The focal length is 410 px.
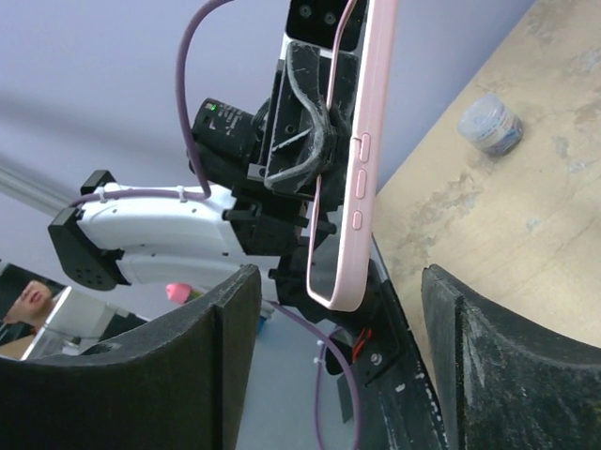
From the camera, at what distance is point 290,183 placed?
0.807 feet

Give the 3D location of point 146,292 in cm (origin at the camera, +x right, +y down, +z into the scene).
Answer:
(-35.1, 15.5, 97.6)

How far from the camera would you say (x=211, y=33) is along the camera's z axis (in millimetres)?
637

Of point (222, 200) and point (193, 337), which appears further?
point (222, 200)

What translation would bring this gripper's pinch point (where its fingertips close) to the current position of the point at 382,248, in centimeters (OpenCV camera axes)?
(11.2, 1.9, 46.8)

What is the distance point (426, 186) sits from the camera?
23.41 inches

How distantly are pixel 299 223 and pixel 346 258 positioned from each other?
23.8 centimetres

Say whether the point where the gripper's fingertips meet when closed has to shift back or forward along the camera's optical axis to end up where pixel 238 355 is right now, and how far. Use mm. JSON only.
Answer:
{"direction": "back", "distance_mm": 33}

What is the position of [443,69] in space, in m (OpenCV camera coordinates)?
(0.239, -0.259, 0.659)

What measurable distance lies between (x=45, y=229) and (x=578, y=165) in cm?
100.7

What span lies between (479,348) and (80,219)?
1.506 feet

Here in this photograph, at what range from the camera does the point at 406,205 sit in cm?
61.8

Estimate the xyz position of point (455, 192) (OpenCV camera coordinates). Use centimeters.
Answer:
(20.6, -4.3, 52.1)

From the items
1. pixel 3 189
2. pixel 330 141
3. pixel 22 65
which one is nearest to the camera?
pixel 330 141

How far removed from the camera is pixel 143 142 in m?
0.724

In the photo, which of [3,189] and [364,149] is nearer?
[364,149]

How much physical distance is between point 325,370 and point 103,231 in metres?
0.333

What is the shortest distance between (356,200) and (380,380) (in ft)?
1.198

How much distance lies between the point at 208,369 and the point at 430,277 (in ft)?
0.243

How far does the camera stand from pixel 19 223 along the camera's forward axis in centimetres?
94.7

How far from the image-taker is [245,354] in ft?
0.407

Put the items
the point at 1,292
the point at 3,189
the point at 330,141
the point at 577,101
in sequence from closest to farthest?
1. the point at 330,141
2. the point at 577,101
3. the point at 3,189
4. the point at 1,292

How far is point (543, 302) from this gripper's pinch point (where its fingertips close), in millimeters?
271

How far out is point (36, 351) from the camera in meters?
1.139

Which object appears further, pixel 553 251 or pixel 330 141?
pixel 553 251

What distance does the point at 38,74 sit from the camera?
673mm

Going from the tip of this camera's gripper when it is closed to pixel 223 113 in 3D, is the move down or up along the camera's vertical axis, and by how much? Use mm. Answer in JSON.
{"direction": "up", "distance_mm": 111}
